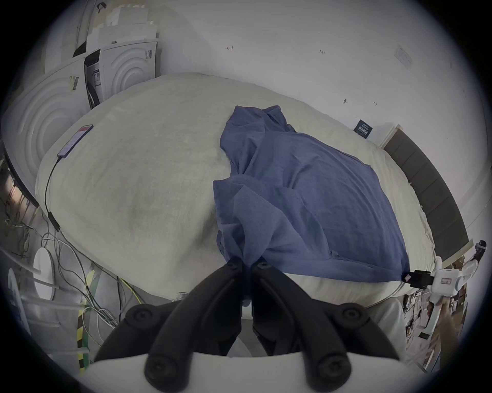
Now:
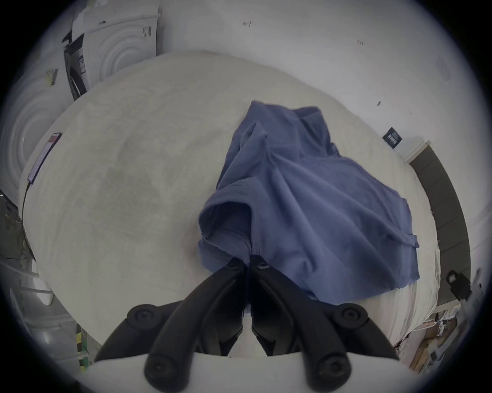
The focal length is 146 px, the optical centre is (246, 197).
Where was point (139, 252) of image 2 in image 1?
[176, 166]
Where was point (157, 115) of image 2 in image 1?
[177, 113]
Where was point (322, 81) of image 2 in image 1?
[292, 89]
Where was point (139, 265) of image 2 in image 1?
[176, 172]
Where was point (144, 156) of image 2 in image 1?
[175, 131]
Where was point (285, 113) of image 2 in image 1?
[256, 111]
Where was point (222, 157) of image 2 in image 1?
[220, 131]
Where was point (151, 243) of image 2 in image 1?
[184, 162]
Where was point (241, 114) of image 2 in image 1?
[228, 113]
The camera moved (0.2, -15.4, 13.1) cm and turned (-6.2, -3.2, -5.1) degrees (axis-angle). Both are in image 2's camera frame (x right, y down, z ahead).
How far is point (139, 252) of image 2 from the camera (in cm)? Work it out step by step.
Same point in image 1: (176, 166)
Lens distortion: too large to triangulate
Depth by eye ≈ 12.1 cm
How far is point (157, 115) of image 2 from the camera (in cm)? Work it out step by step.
Same point in image 1: (177, 113)
Lens distortion: too large to triangulate
Depth by eye ≈ 21.1 cm
